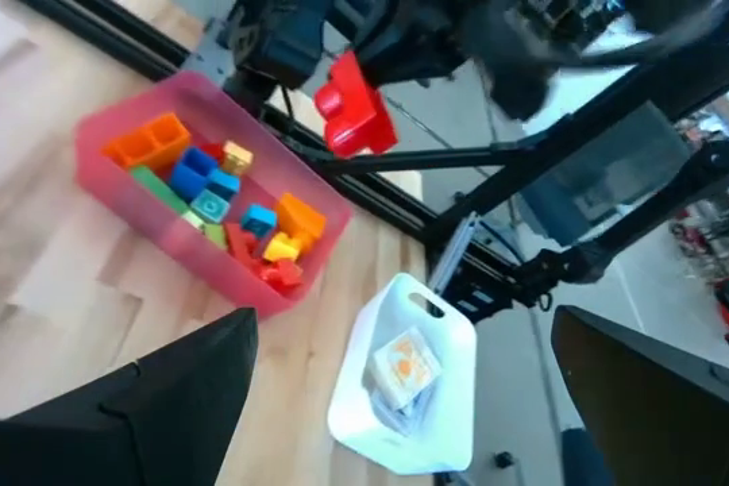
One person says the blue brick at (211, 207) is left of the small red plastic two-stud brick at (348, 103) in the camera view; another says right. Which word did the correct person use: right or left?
Left.
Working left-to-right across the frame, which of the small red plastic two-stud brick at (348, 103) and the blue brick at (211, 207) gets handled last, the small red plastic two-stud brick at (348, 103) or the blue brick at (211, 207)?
The small red plastic two-stud brick.
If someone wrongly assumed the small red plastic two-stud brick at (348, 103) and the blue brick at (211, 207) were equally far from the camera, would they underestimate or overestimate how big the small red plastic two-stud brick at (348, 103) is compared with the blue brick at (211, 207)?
Overestimate.
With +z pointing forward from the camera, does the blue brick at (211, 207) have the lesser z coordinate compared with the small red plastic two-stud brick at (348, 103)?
No.
